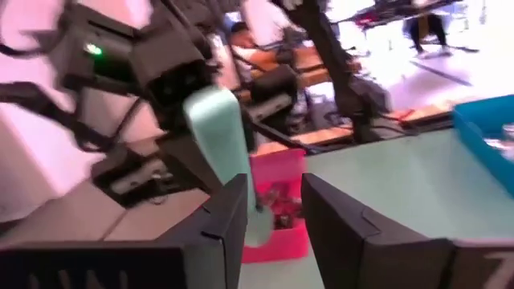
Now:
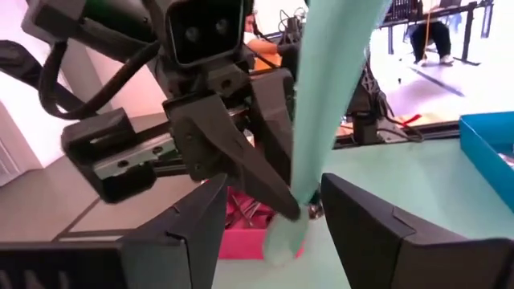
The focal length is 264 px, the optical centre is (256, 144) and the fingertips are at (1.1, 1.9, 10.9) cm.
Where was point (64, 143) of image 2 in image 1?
[94, 176]
